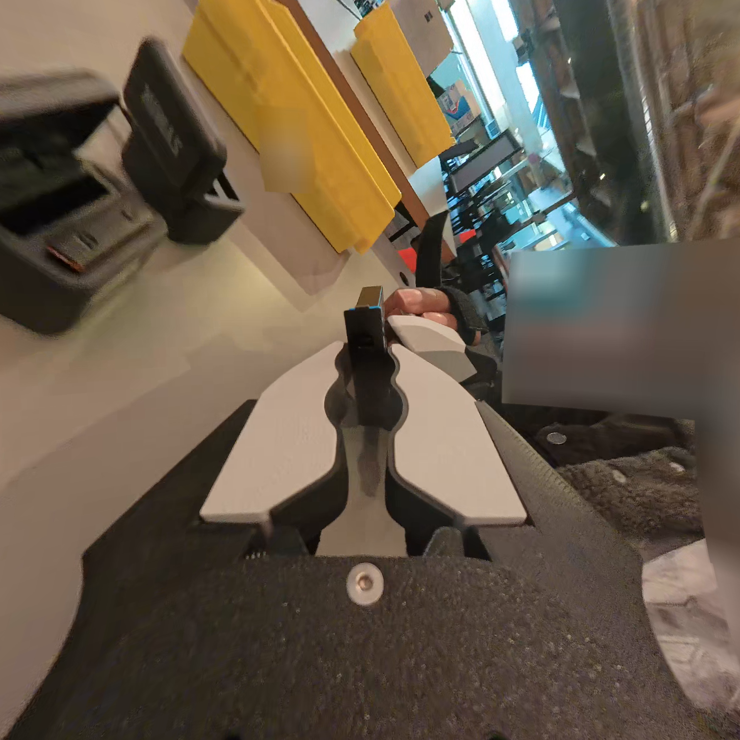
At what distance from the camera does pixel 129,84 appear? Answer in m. 0.185 m
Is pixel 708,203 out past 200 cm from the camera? Yes
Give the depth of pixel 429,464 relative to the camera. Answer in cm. 7.4 cm
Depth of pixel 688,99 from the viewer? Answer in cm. 339.9 cm
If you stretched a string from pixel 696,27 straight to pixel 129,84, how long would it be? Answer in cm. 530.1 cm
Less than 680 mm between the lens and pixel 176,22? Yes
